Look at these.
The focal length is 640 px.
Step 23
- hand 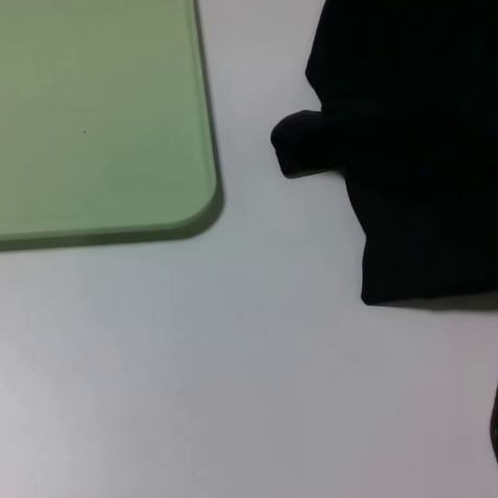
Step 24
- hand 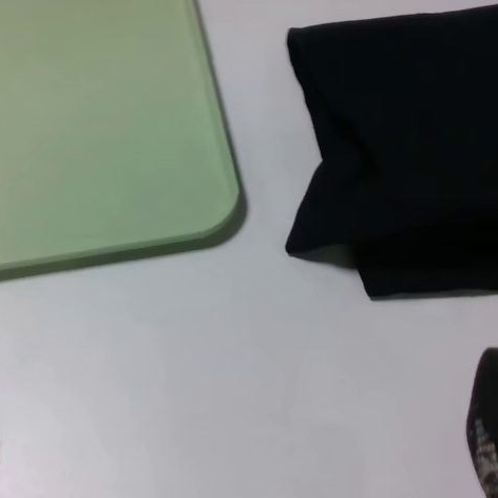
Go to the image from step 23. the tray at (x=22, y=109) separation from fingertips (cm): 36.6
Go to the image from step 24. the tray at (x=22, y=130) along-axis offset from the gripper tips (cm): 34.5
